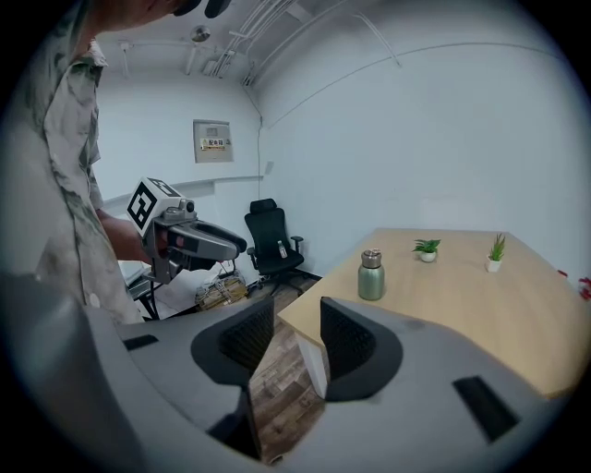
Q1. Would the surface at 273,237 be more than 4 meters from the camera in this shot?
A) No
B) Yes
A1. A)

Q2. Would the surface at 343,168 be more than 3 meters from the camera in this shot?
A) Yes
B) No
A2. B)

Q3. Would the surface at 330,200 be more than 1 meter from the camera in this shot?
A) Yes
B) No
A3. A)

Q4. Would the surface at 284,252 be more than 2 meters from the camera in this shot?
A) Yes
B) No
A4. B)

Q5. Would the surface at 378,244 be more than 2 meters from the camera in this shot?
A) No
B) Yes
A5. A)

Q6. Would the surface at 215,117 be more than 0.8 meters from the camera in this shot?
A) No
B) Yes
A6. B)

